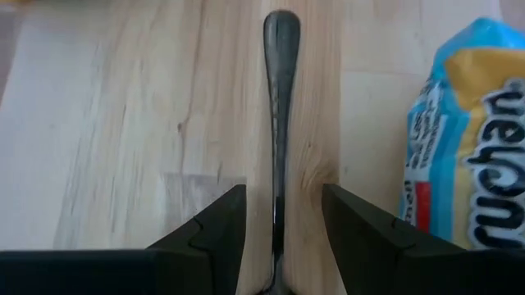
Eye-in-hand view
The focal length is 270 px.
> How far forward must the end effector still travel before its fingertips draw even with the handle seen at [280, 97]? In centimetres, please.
4.0cm
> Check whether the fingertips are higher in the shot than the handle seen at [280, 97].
no
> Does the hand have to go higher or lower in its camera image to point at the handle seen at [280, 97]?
up
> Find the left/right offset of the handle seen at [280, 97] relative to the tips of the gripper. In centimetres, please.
left by 0.2cm
